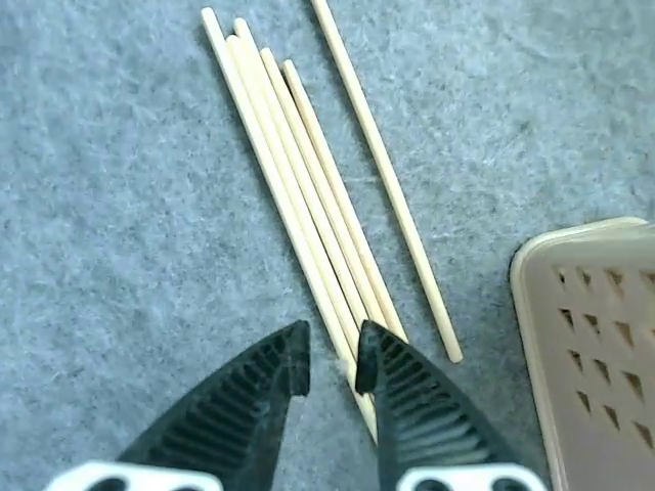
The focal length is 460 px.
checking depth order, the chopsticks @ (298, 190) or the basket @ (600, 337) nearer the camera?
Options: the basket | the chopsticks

the basket

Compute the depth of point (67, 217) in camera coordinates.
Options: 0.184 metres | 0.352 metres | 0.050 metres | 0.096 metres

0.184 metres

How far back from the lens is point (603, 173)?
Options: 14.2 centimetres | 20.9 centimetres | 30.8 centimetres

20.9 centimetres

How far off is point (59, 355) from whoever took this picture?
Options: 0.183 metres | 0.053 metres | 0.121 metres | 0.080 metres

0.183 metres

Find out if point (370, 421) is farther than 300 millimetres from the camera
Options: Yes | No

No

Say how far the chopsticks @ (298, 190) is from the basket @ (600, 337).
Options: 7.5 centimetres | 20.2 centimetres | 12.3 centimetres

12.3 centimetres

